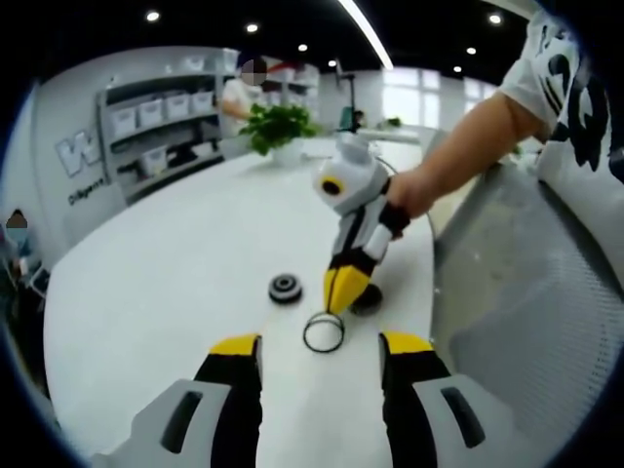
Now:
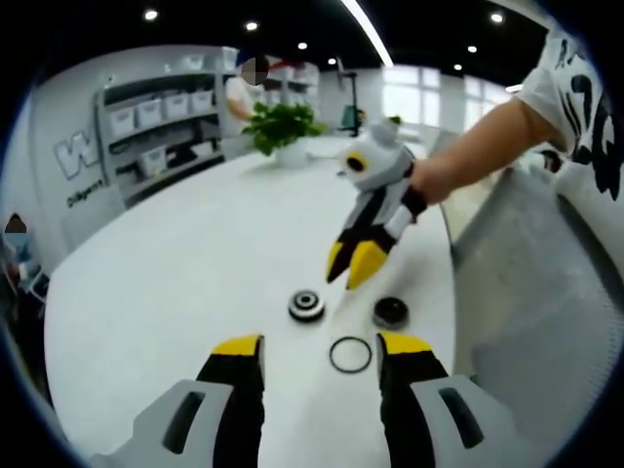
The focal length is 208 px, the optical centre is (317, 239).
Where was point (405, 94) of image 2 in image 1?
[404, 95]
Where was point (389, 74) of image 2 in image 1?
[389, 76]
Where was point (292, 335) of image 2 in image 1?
[273, 318]
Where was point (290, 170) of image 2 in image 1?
[285, 169]
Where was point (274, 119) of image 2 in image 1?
[270, 120]
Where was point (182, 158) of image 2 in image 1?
[183, 158]
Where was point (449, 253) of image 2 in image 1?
[433, 246]
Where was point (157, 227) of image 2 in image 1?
[156, 223]
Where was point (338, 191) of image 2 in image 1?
hidden
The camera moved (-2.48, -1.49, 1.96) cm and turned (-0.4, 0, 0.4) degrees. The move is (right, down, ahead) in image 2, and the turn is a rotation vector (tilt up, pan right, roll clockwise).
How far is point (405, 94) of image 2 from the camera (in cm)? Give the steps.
In image 1: (404, 95)
Lens distortion: too large to triangulate
Depth ≈ 327.7 cm
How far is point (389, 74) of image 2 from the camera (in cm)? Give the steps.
In image 1: (389, 76)
Lens distortion: too large to triangulate
Depth ≈ 319.2 cm
